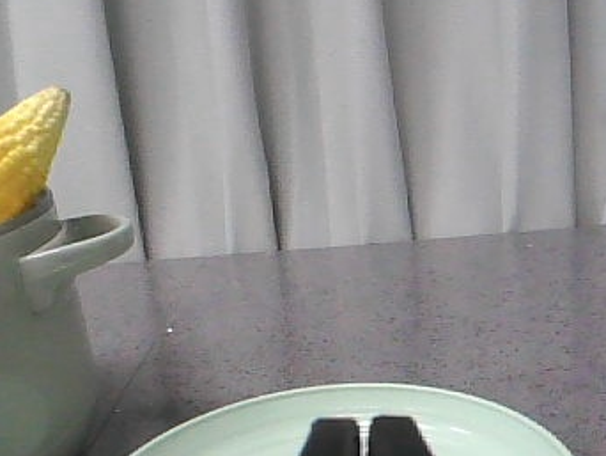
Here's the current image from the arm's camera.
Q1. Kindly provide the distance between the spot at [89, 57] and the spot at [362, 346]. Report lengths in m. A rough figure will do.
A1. 0.39 meters

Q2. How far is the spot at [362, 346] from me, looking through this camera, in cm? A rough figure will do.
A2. 57 centimeters

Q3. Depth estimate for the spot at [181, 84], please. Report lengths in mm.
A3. 812 millimeters

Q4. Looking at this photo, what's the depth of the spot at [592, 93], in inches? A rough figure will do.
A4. 31 inches

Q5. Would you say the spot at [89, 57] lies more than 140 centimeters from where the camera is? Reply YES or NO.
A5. NO

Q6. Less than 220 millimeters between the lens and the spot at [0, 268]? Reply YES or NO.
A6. NO

